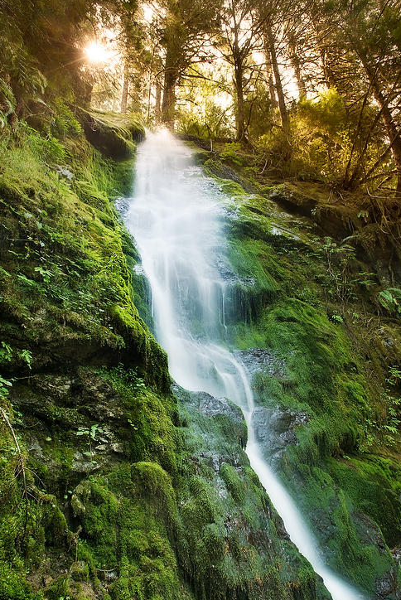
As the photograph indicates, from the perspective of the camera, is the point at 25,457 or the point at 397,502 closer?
the point at 25,457

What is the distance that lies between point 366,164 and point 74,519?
12.7 meters

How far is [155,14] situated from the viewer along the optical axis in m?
9.29

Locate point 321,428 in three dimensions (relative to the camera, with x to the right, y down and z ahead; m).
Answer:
(2.13, 2.29, 6.32)

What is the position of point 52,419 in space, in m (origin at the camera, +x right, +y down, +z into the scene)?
(-1.28, 1.04, 3.14)

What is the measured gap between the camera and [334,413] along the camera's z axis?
675 cm

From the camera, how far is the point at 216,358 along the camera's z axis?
7095mm

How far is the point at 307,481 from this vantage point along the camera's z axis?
561cm

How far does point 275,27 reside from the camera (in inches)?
552

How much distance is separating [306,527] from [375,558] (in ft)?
3.70

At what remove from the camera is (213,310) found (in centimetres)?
797

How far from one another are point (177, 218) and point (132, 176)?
2.33m

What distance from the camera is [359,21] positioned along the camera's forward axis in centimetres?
1004

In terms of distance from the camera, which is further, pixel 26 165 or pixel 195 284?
pixel 195 284

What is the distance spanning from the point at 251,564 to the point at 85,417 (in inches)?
83.0

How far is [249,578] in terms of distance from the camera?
3.20 m

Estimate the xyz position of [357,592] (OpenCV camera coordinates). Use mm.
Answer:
(2189, 4071, 4794)

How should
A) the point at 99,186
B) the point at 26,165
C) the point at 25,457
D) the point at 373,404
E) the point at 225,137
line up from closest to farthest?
the point at 25,457 < the point at 26,165 < the point at 373,404 < the point at 99,186 < the point at 225,137

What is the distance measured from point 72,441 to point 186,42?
16658 millimetres

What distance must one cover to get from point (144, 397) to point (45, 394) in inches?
40.7

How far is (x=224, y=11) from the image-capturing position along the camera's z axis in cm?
1449

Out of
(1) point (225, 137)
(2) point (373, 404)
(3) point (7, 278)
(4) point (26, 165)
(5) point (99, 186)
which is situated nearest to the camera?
(3) point (7, 278)
